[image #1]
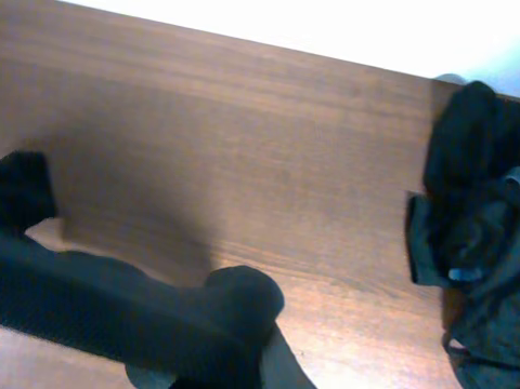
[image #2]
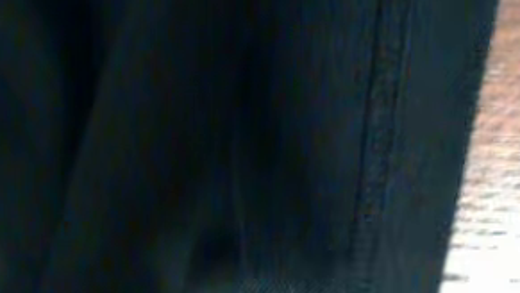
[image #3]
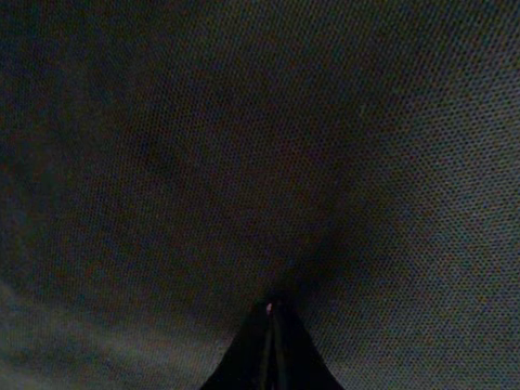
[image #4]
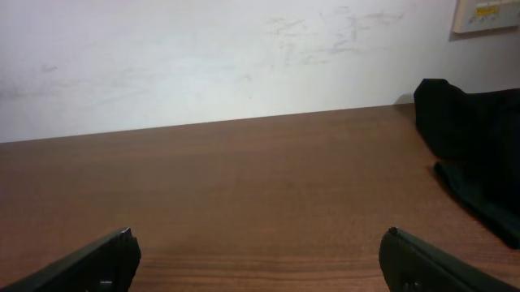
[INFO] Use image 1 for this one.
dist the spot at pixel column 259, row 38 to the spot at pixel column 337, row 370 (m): 0.574
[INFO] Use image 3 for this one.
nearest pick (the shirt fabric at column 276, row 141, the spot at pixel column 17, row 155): shirt fabric at column 276, row 141
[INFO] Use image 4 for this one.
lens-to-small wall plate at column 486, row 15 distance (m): 0.493
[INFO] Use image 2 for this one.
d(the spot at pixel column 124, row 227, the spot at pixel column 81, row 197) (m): 0.010
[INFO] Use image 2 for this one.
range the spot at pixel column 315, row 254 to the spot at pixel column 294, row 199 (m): 0.013
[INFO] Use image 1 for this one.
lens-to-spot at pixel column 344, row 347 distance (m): 0.502
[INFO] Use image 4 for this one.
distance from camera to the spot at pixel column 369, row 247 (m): 0.285
